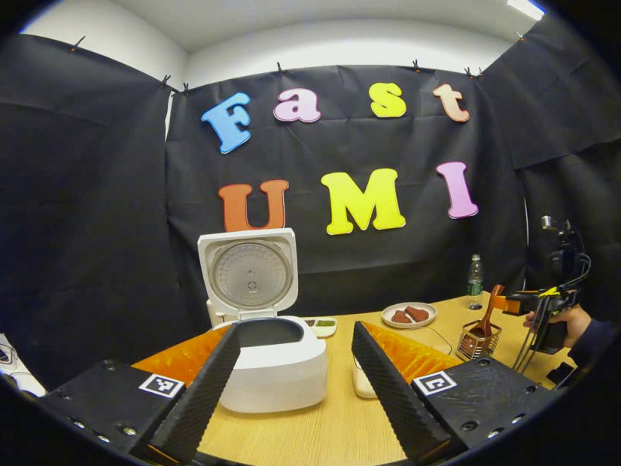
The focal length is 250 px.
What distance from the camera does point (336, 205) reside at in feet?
3.41

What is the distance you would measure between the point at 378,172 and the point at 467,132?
582 millimetres

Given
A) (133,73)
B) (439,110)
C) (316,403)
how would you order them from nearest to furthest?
1. (316,403)
2. (133,73)
3. (439,110)

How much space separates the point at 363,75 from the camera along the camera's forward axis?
39.81 inches

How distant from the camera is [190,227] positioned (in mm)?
1009

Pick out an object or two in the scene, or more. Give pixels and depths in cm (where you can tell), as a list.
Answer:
- holder (476, 342): 42.0 cm
- wooden table (303, 429)
- white rice cooker (272, 365): 30.6 cm
- clear rice container (360, 382)

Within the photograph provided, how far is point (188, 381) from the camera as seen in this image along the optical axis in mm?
76

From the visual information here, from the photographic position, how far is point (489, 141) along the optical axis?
921 millimetres

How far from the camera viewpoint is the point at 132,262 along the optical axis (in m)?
0.77

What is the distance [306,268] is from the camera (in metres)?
1.03

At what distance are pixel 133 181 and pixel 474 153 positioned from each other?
1596 millimetres

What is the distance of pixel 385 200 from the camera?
1025 millimetres

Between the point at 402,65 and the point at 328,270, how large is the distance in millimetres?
1370

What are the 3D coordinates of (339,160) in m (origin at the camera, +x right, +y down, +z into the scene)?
(0.132, -0.370, 1.037)

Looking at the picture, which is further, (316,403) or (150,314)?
(150,314)

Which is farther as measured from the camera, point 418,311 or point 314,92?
point 314,92

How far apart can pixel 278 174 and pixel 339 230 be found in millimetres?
398

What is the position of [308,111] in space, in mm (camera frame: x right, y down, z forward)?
(-7, -679, 1040)
